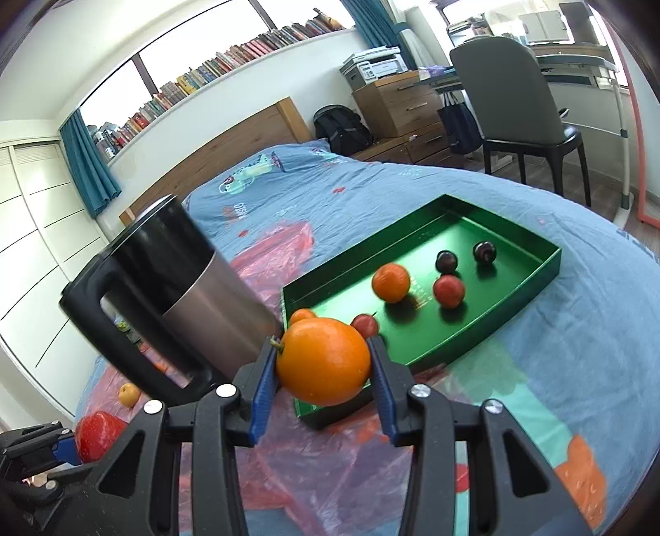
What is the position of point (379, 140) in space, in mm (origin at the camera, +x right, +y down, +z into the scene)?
(403, -974, 1594)

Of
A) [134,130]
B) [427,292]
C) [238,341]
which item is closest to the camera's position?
[238,341]

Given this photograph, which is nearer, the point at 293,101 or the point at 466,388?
the point at 466,388

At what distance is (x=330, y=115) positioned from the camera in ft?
5.066

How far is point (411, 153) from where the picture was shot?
1.503 meters

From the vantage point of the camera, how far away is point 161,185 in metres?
1.499

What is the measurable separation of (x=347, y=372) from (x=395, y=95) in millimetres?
1788

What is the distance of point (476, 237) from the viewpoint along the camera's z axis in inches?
11.46

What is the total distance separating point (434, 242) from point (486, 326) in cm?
17.5

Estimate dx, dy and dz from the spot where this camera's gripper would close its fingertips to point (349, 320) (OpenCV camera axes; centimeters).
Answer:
(3.1, 1.5, 17.1)

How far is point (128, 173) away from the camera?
1.406 meters

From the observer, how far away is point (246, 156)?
158.1 centimetres

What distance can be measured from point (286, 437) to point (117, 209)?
7.131 ft

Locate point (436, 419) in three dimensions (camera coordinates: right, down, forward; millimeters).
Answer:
(34, 43, 62)

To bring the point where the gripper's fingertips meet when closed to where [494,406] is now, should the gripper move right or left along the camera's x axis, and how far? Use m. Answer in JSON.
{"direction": "right", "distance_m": 0.057}

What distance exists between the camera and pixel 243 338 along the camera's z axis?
0.246 metres

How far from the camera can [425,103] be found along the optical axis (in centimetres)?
136.3

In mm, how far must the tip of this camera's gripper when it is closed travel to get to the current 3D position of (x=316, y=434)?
123

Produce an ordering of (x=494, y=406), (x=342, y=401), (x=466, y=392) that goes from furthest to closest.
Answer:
(x=466, y=392) → (x=342, y=401) → (x=494, y=406)

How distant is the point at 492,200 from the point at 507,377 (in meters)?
0.281

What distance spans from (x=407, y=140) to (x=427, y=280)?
61.30 inches

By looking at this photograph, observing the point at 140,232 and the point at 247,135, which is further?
the point at 247,135

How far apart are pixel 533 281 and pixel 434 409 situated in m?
0.195

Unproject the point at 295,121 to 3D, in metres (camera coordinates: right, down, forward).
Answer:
(-0.194, -1.095, 1.537)

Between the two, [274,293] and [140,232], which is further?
[274,293]

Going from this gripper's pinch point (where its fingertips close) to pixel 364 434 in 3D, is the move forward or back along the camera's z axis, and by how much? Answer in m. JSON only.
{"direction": "forward", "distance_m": 0.037}

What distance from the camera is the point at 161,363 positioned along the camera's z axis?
16.49 inches
